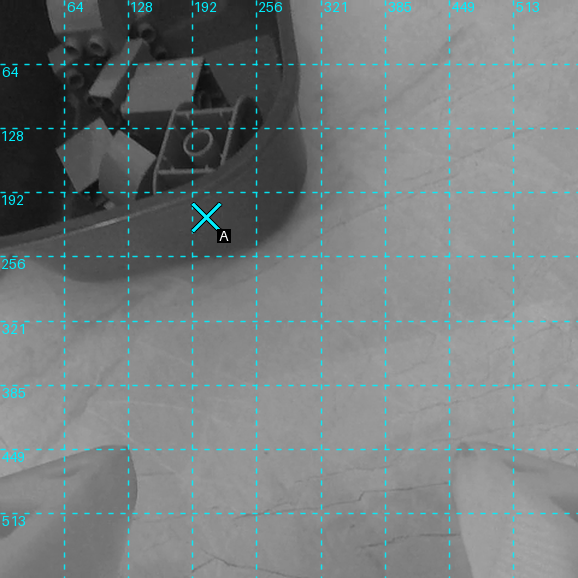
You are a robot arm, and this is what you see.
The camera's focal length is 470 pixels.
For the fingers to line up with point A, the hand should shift 3.1 cm to the left.
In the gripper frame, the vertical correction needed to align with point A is 1.9 cm up.
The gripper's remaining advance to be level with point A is 10.4 cm.
